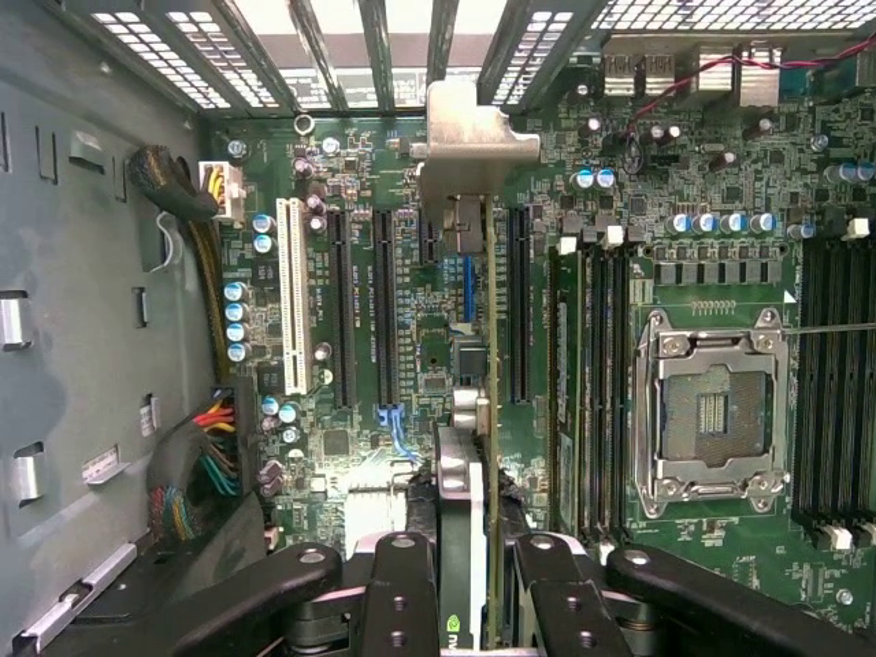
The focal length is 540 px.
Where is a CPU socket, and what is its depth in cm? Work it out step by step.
Position in the image: (709, 441)
Endpoints: (708, 330), (712, 498)
Size in pixels = √((712 − 708)² + (498 − 330)²) = 168 px
Real size ≈ 8.3 cm
Depth = focal length × real size ÷ size in pixels = 540 × 8.3 ÷ 168 = 26.7 cm
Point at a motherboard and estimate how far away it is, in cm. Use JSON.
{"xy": [686, 411], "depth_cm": 25.9}
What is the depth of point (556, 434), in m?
0.259
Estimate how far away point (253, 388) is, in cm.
24.7
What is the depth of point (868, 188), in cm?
25.5
